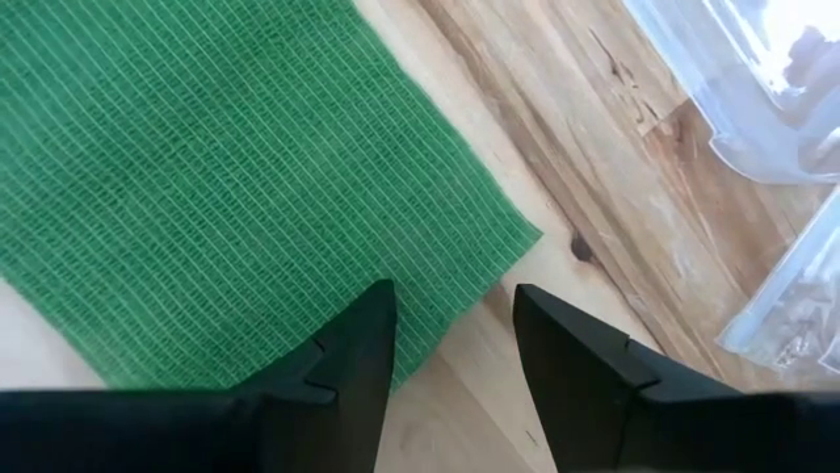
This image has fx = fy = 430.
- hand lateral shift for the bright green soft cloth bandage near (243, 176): 5.1cm left
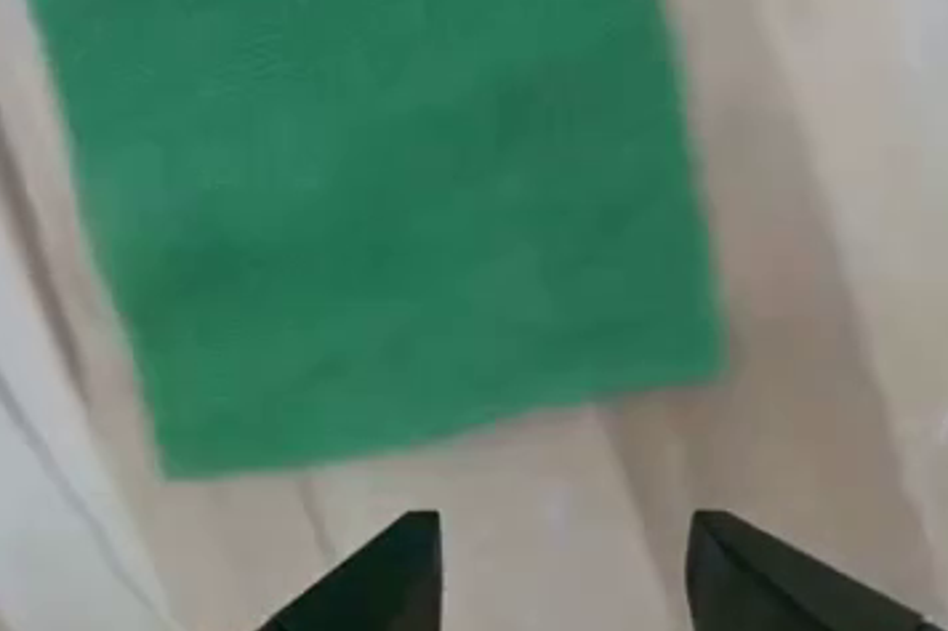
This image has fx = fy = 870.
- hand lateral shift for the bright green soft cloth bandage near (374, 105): 2.9cm left
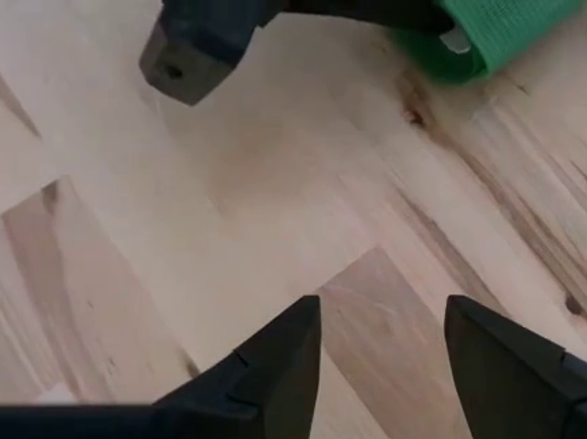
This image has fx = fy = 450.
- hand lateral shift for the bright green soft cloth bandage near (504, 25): 5.4cm right
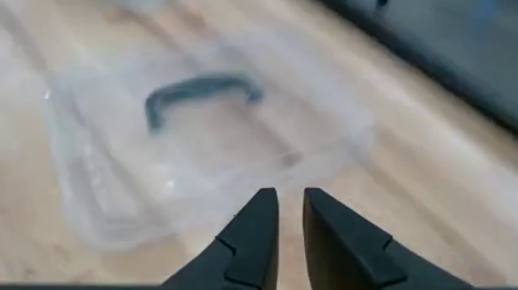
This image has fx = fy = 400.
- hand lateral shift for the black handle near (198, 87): 6.4cm left
